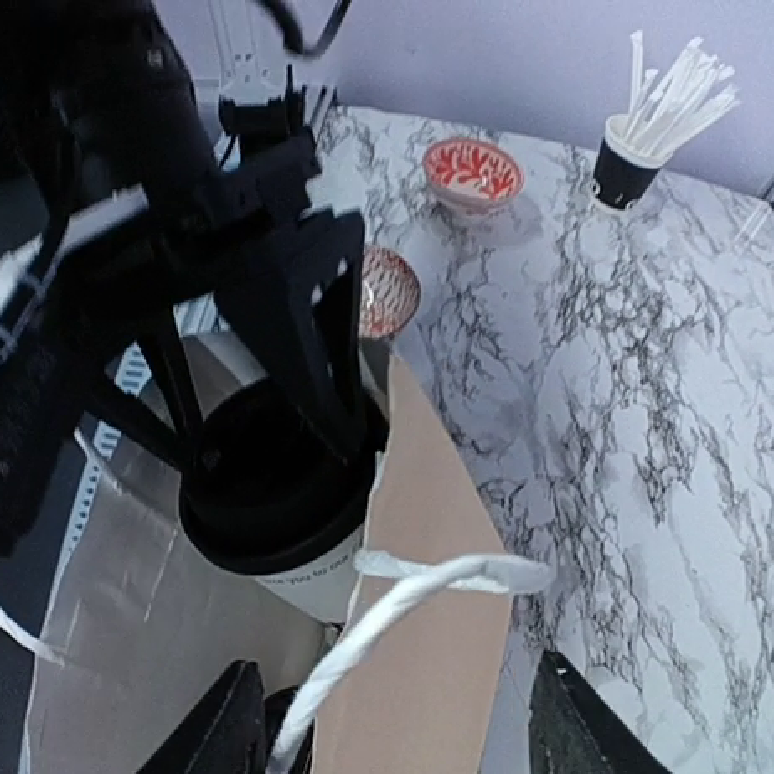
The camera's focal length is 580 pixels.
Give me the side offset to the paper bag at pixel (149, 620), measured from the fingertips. For the paper bag at pixel (149, 620): 0.107 meters to the left.
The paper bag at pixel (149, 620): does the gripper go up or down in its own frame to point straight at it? In the gripper's frame, pointing straight at the paper bag at pixel (149, 620) requires the gripper to move down.
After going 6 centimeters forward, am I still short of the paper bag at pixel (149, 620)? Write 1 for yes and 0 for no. 1
